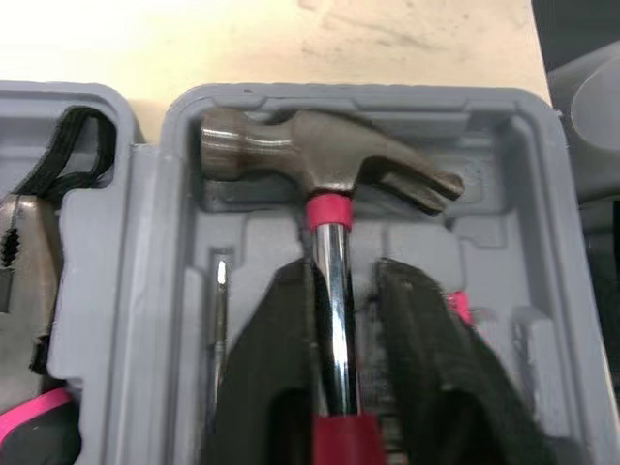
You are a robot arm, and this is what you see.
If I'm looking through this camera, how far away is the hammer seen at [329, 161]? No need to be exact.
Answer: approx. 0.10 meters
In terms of distance from the camera, does the point at [350, 439] exceed the point at [69, 181]?
Answer: no
What depth would a depth sensor at the camera report for the point at [6, 350]? No need to be exact.
Answer: approx. 0.10 meters
What distance separates the point at [291, 146] from the camera? No need to be exact.
Answer: approx. 0.10 meters
For this image, determine the depth of the point at [583, 339]. No need to be exact.
Answer: approx. 0.10 meters
how far away is the point at [597, 426] from the camera in this shot
No need to be exact.
Answer: approx. 0.10 meters
